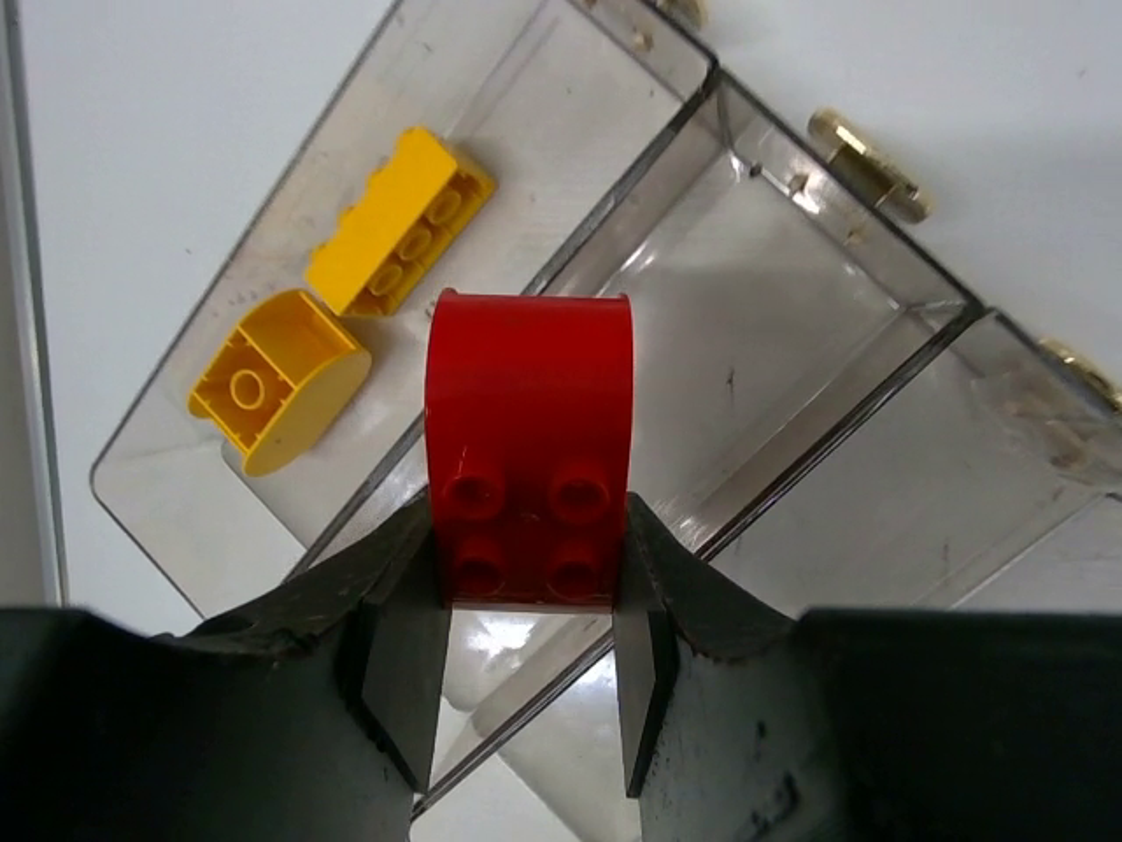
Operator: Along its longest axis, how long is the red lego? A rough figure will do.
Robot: 57 mm.
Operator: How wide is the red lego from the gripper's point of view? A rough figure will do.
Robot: 33 mm.
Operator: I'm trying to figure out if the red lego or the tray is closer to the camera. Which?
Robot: The red lego.
